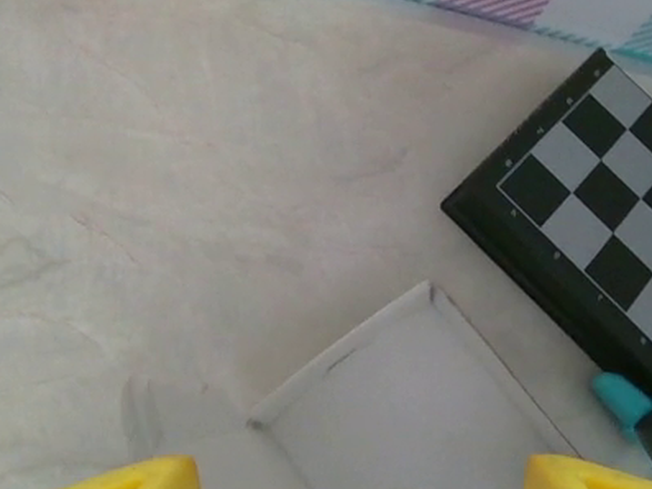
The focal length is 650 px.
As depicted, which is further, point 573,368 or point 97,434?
point 573,368

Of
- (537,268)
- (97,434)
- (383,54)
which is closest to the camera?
(97,434)

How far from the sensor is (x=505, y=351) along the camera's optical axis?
43.3cm

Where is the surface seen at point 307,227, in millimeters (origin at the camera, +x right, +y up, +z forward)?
(-12, 11, 432)

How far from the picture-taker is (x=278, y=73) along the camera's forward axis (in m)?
0.467

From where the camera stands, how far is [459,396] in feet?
1.362

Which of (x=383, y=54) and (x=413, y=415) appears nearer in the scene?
(x=413, y=415)

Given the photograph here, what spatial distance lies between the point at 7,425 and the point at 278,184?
0.214 metres

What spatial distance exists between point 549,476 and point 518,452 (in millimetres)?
361

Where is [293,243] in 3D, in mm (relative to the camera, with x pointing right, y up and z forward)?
(-21, 0, 426)

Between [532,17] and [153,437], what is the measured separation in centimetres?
44.3

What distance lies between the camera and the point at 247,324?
0.402 m

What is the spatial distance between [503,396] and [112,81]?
335 millimetres

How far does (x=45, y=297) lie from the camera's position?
0.382m

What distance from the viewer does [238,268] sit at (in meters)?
0.413

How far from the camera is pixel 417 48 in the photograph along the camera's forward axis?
0.501 metres

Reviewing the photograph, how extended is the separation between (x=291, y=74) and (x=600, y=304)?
26.7cm

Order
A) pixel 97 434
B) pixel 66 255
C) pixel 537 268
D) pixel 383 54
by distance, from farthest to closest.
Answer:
pixel 383 54
pixel 537 268
pixel 66 255
pixel 97 434

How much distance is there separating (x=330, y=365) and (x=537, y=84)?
28.9 centimetres

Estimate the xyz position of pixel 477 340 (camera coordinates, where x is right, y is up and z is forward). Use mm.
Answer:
(102, -65, 431)

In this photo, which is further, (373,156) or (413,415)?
(373,156)

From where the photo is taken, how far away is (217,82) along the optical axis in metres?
0.454

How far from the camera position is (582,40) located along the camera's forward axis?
55.8cm
